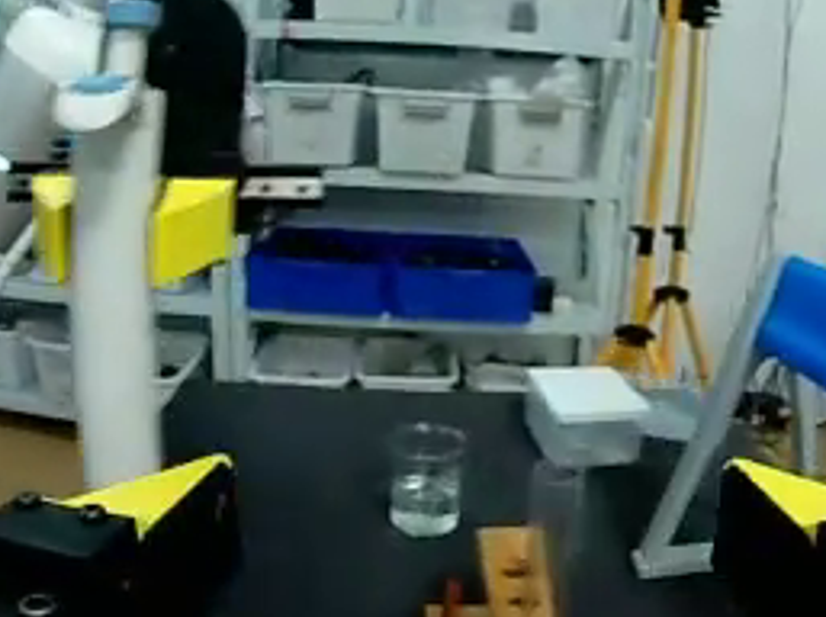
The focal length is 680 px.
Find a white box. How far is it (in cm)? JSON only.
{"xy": [422, 123], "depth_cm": 183.2}
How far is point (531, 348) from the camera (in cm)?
247.5
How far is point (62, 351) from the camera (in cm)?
187.3
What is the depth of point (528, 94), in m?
1.847
